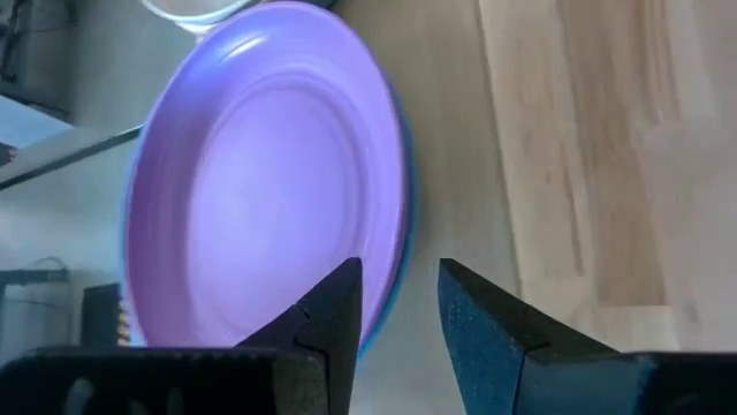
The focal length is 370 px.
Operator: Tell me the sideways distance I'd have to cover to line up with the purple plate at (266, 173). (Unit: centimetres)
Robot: Just about 6.2 centimetres to the left.
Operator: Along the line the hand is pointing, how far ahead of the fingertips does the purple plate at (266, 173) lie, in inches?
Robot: 3.2 inches more.
